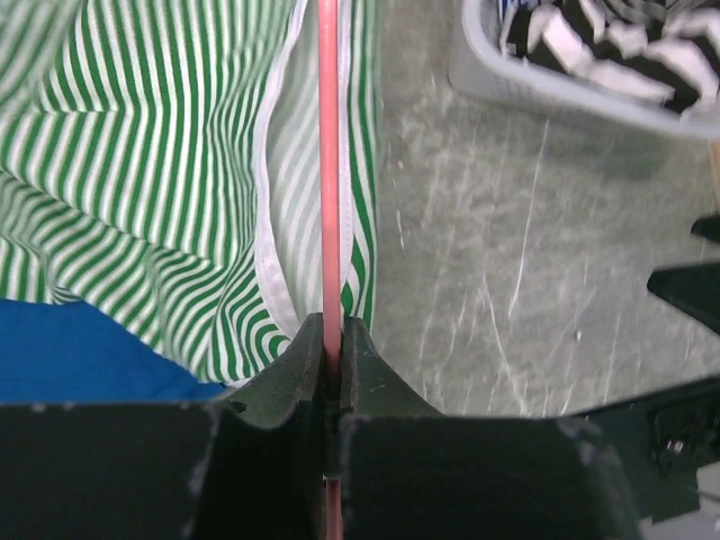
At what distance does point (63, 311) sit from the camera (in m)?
0.289

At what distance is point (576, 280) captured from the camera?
440 millimetres

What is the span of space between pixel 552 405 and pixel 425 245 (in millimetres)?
201

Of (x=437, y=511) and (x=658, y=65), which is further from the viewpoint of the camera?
(x=658, y=65)

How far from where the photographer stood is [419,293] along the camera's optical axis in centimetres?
39.2

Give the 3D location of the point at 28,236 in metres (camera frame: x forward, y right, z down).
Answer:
(0.281, -0.213, -0.023)

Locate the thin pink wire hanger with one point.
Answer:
(329, 169)

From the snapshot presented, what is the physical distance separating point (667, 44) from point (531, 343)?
26.7 cm

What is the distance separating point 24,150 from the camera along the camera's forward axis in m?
0.282

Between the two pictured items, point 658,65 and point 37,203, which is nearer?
point 37,203

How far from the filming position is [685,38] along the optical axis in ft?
1.088

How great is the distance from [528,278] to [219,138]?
304mm

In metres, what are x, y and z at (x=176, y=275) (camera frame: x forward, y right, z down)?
(0.283, -0.118, 0.001)

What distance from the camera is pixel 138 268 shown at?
0.291 m

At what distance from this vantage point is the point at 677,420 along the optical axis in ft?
1.488

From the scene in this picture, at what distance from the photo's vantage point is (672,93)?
0.331m

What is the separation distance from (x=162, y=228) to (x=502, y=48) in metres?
0.315

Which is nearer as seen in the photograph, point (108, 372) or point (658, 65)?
point (108, 372)
